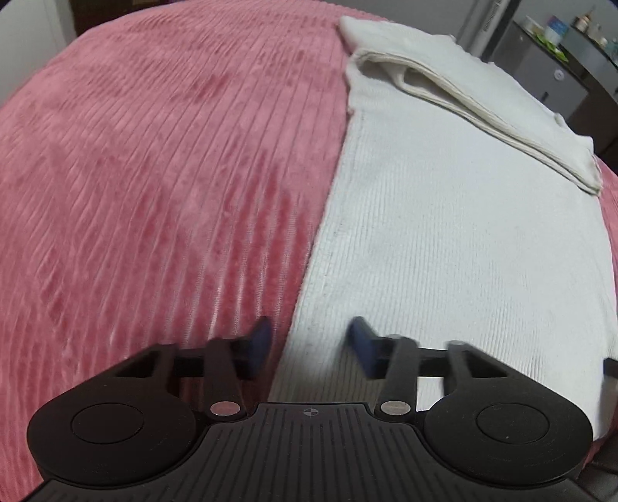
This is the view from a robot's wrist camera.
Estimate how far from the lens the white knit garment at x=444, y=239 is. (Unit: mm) Estimated at 188 millimetres.
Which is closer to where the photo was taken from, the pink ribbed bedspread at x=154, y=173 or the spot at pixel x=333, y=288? That's the spot at pixel x=333, y=288.
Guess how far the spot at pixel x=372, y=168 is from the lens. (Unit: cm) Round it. The spot at pixel x=372, y=168 sits about 20 centimetres away.
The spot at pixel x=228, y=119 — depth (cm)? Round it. I'd estimate 21 centimetres.
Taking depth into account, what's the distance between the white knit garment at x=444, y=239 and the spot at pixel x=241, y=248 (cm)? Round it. About 14 centimetres, straight-line.
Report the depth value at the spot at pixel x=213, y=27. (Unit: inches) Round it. Somewhere near 11 inches.
